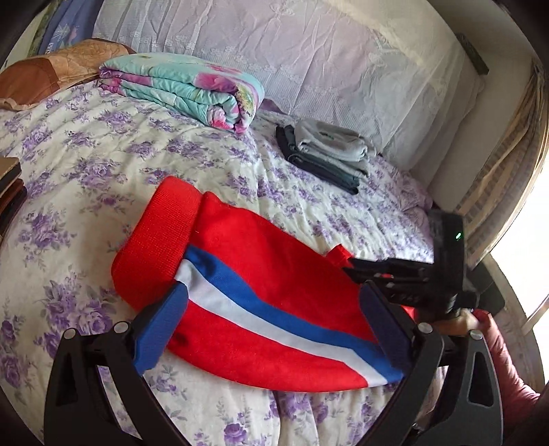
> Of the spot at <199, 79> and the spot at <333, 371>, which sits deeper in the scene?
The spot at <199, 79>.
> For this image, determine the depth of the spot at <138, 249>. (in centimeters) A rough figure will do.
11cm.
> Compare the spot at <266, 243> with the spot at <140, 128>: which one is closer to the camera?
The spot at <266, 243>.
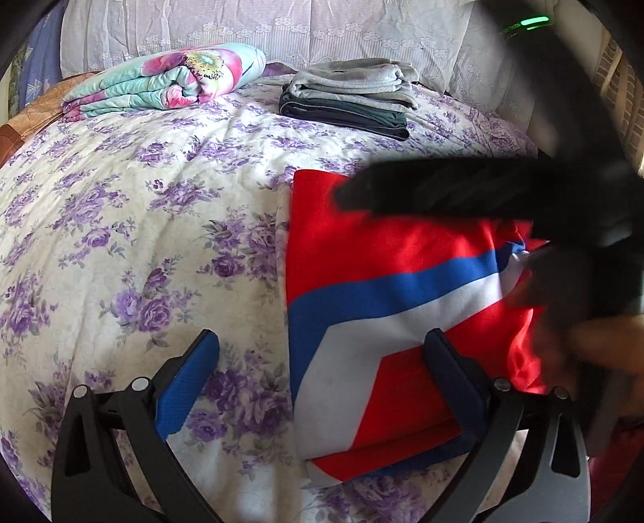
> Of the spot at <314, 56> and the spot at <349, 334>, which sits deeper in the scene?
The spot at <314, 56>.
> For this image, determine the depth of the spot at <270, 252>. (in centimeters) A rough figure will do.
16cm.
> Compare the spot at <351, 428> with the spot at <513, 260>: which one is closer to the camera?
The spot at <351, 428>.
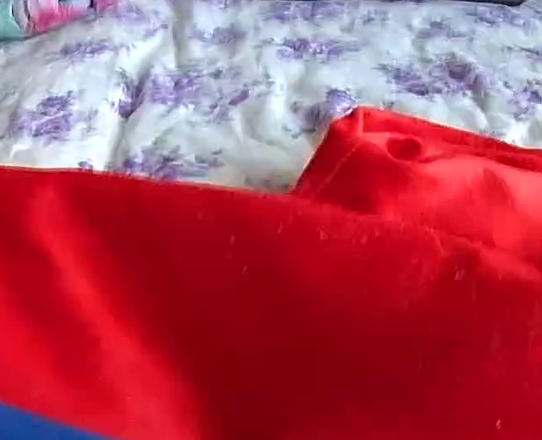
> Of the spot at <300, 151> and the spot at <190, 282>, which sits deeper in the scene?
The spot at <300, 151>.
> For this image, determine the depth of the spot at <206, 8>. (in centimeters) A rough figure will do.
42cm.
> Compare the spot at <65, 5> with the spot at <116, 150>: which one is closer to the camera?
The spot at <116, 150>.
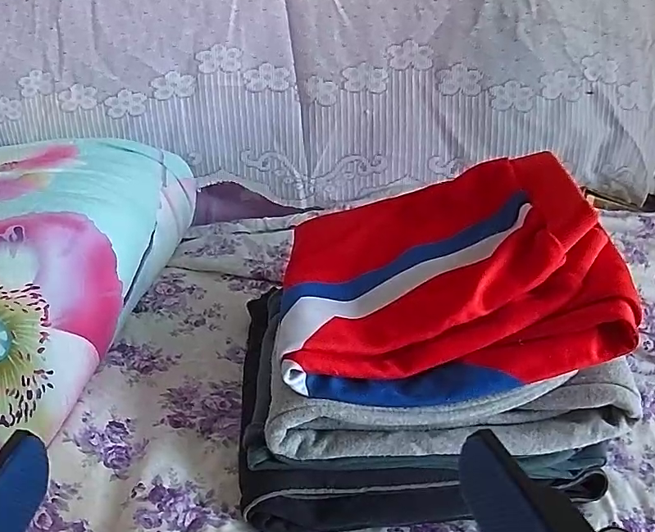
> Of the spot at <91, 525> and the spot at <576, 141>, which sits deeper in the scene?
The spot at <576, 141>.
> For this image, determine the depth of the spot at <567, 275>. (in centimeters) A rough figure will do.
28cm.
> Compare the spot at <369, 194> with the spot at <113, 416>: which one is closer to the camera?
The spot at <113, 416>.
